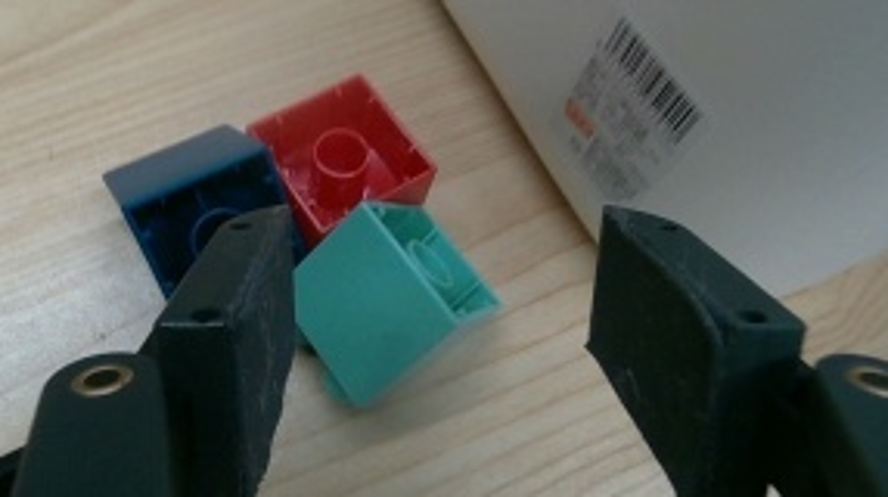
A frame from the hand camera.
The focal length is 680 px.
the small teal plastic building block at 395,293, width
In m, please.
I'd put it at 0.038m.
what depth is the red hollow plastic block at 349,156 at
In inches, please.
The depth is 6.2in.
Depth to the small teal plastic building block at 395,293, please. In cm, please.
It's roughly 13.1cm from the lens.
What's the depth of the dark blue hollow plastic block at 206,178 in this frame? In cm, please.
13.6cm.
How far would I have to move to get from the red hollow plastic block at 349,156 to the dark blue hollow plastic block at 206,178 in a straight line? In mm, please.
36mm
